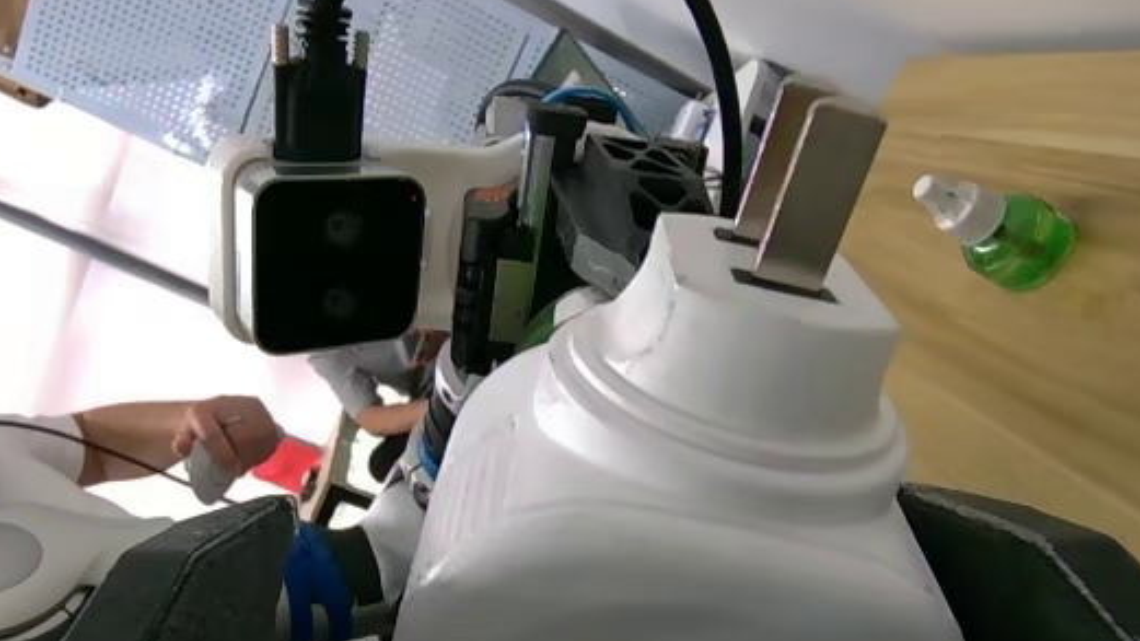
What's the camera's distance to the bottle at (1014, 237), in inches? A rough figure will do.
It's roughly 17 in from the lens.
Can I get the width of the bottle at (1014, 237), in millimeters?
Roughly 35 mm.
